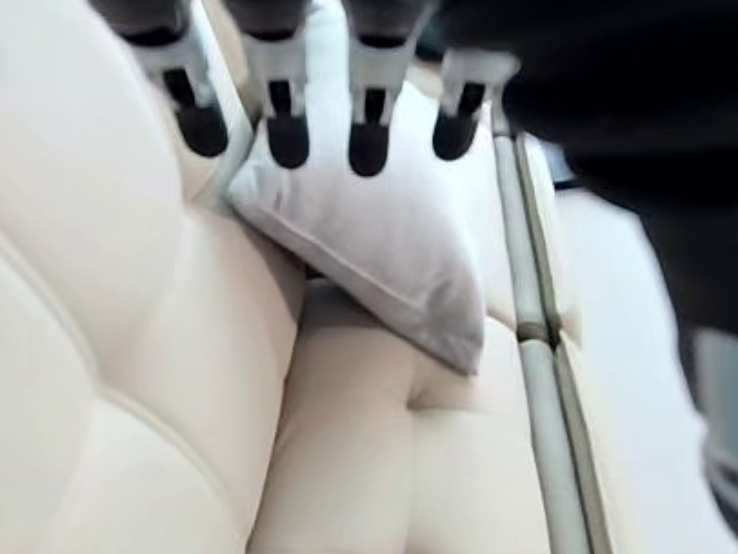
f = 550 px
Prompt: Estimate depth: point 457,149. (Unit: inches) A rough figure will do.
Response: 6 inches

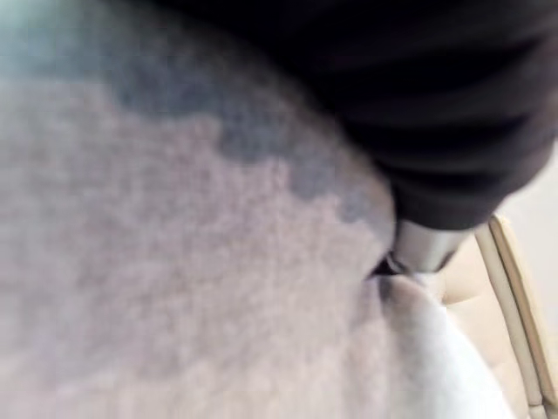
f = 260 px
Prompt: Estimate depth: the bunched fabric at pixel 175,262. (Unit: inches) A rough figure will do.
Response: 2 inches

